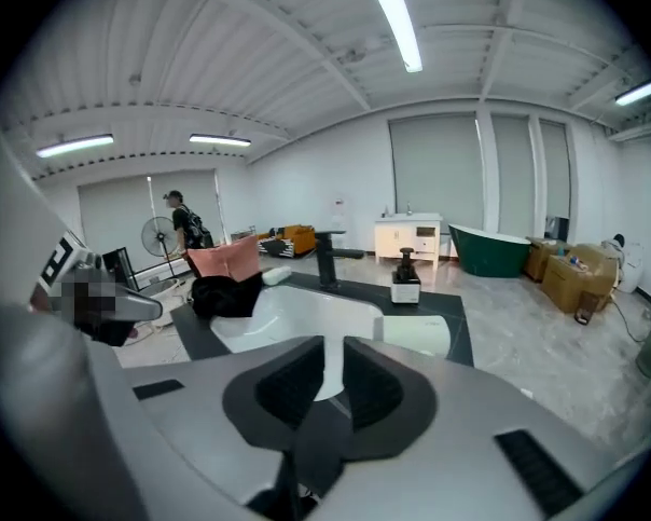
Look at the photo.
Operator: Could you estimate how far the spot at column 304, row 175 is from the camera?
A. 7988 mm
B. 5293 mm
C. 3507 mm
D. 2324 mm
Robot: C
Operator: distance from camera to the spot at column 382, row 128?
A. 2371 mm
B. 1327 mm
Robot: A
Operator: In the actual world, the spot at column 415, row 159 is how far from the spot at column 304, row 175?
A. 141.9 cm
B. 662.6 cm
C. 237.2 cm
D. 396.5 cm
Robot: C
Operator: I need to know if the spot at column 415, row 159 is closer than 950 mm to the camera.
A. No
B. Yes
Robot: A
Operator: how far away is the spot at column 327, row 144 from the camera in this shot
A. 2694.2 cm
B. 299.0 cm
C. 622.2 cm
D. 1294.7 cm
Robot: B
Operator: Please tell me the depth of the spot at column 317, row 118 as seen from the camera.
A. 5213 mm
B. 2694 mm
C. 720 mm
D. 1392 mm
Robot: B
